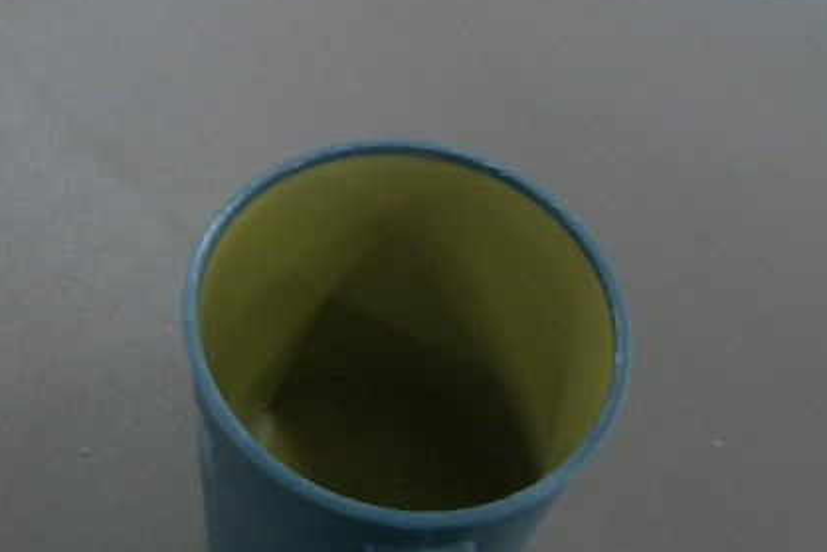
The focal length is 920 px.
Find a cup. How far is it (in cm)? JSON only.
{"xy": [406, 329], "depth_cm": 23.6}
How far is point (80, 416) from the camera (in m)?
0.25
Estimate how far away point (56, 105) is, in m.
0.33
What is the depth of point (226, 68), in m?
0.35
